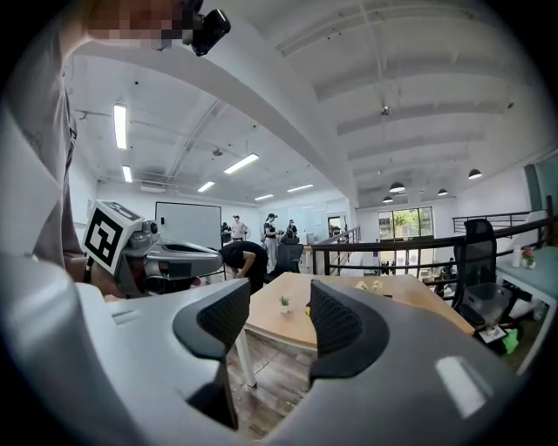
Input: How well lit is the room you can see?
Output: Brightly and evenly lit
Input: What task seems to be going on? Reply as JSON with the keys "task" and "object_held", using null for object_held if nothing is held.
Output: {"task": "unclear; an empty gripper is near a wooden table", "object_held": null}
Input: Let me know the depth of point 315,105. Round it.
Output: 2.1 metres
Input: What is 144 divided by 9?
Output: 144 divided by 9 is 16.
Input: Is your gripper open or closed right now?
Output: Open
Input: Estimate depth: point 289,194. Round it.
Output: 6.7 metres
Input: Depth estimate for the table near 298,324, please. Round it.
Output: 0.5 metres
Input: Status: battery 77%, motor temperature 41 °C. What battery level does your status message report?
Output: The battery level is 77%.
